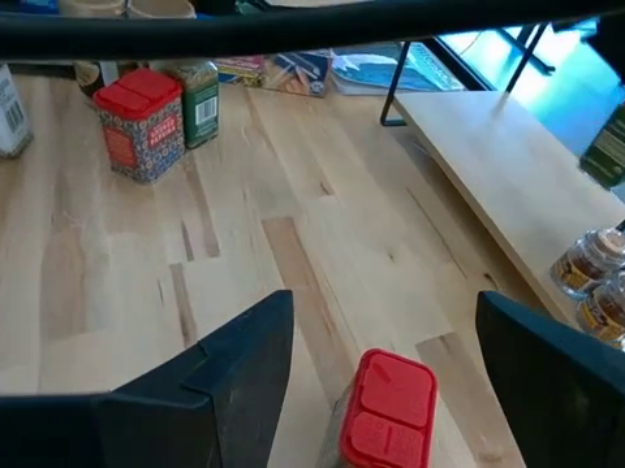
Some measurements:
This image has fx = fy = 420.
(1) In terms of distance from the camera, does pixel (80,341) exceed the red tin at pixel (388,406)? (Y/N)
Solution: Y
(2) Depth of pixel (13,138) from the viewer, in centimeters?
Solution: 40.0 cm
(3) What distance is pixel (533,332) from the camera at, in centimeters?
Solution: 7.5 cm
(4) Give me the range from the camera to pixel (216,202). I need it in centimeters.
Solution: 41.6 cm
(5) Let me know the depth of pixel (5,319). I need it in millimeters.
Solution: 311 mm
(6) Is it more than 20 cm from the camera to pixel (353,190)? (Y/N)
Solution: Y
